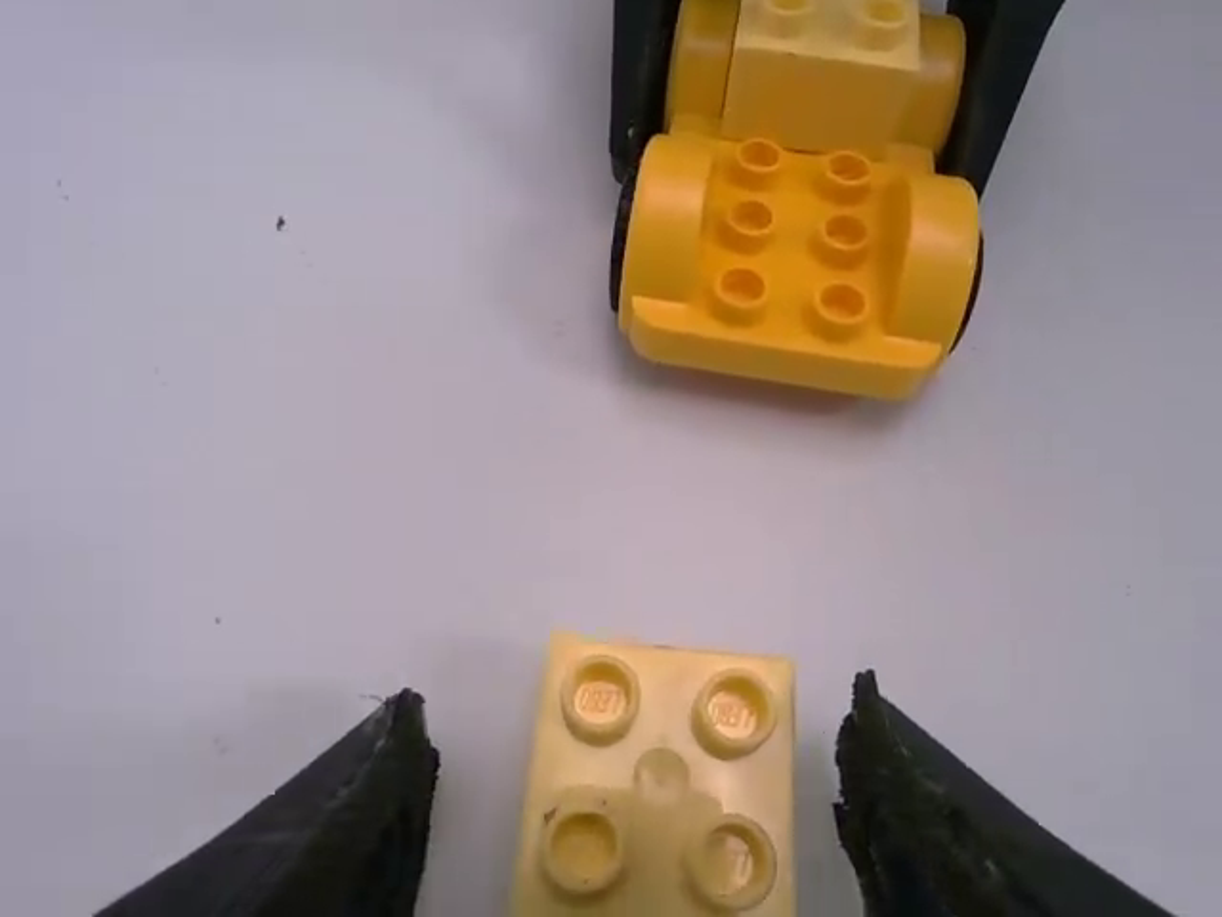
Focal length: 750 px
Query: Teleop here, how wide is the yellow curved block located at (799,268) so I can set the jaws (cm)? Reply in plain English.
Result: Around 5.5 cm across.
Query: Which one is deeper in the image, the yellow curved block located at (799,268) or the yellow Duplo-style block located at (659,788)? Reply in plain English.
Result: Looks like the yellow curved block.
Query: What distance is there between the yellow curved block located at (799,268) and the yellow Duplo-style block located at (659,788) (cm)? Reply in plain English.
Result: Approximately 8.5 cm.
